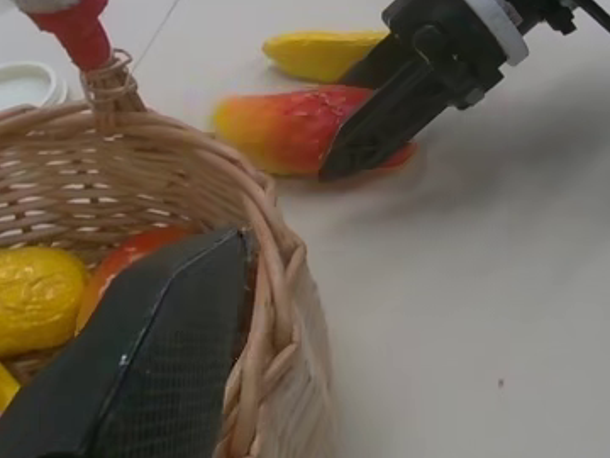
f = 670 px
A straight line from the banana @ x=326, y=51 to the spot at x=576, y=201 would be 18.3 centimeters long.
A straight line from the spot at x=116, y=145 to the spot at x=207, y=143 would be 5.2 centimeters long.
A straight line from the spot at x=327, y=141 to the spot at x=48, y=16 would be 15.9 centimeters long.
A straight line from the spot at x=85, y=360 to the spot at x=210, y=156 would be 18.8 centimeters long.
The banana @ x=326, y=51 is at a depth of 41.8 centimeters.
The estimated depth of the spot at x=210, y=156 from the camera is 25.1 centimeters.
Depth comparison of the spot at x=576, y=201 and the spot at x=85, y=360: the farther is the spot at x=576, y=201.
